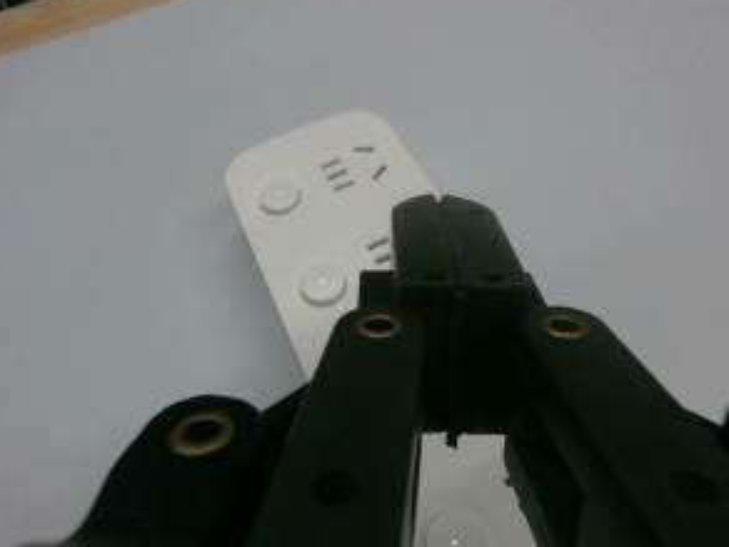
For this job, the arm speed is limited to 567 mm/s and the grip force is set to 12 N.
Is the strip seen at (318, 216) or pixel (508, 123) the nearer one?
The strip seen at (318, 216).
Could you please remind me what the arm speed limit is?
The arm speed limit is 567 mm/s.
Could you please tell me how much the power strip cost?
Sorry, the photo can't tell me that.
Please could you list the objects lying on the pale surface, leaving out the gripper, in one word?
Socket-strip
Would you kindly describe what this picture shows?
A closed black gripper is held over a white object with round buttons and slotted sockets, which lies on a pale surface.
